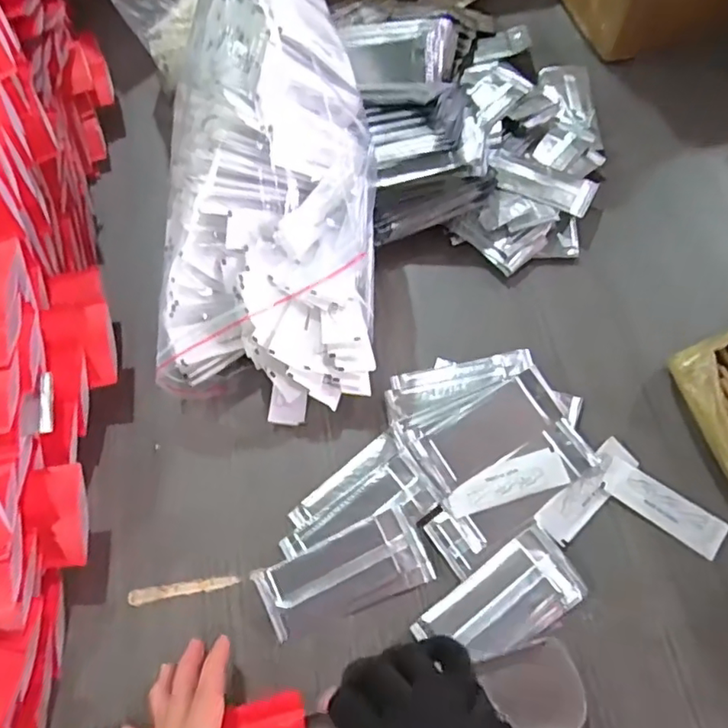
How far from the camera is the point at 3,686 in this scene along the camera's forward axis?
39.5 cm

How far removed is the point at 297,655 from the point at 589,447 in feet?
0.893

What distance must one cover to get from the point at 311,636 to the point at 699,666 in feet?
0.894

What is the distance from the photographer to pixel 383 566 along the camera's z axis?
1.424 feet

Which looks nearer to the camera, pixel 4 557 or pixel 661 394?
pixel 4 557

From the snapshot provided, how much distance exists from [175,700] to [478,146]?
0.488 m

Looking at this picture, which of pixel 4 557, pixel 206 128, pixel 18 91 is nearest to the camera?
pixel 4 557

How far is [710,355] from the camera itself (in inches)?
17.25

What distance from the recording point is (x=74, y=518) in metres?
0.427

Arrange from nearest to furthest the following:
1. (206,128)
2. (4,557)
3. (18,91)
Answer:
1. (4,557)
2. (206,128)
3. (18,91)

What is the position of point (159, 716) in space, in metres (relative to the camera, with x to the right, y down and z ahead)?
(-0.135, 0.233, 0.379)

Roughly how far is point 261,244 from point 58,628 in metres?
0.331

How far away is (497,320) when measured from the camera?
0.524 metres

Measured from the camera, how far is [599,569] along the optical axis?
425 millimetres

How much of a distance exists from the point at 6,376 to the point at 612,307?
509 mm

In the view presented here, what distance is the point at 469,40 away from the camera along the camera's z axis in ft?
2.059

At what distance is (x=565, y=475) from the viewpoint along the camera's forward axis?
0.448 metres

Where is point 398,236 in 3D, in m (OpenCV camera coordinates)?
(0.032, -0.119, 0.535)

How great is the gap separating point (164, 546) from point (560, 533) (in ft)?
1.018

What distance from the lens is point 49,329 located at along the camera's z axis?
19.42 inches

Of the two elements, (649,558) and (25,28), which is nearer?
(649,558)

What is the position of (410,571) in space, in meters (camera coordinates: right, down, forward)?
(0.035, 0.157, 0.433)

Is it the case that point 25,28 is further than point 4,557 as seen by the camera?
Yes
